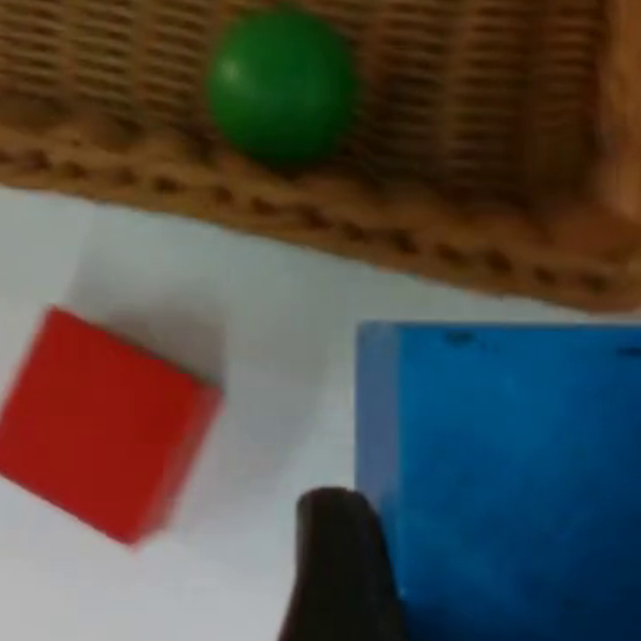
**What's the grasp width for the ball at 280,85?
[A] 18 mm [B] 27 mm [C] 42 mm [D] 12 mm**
C

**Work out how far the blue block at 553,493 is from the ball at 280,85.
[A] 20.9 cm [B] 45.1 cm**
A

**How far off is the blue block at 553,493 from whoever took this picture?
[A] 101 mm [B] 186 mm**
A

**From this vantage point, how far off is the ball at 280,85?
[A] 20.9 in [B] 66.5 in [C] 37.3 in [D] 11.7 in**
D

